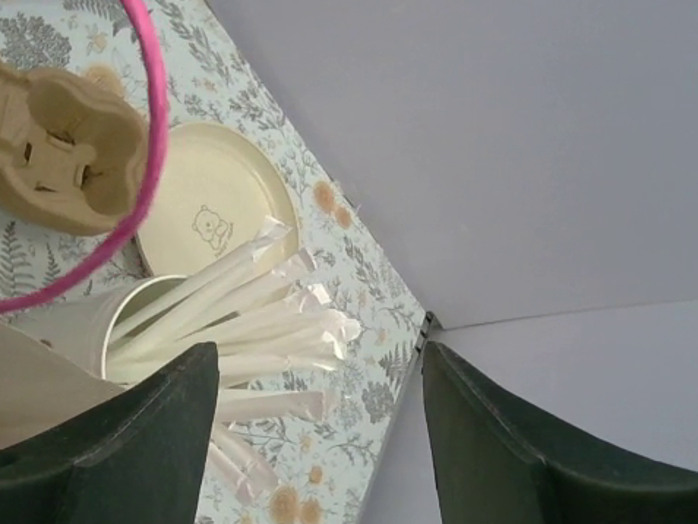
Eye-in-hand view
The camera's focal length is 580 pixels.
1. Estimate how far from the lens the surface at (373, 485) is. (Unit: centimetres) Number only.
70.2
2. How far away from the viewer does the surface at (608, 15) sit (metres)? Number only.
0.517
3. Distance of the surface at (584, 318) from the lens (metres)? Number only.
0.754
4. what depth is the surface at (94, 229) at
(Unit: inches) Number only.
15.3
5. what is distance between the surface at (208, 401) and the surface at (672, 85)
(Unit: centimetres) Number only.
55.6
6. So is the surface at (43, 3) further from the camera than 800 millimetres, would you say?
No.
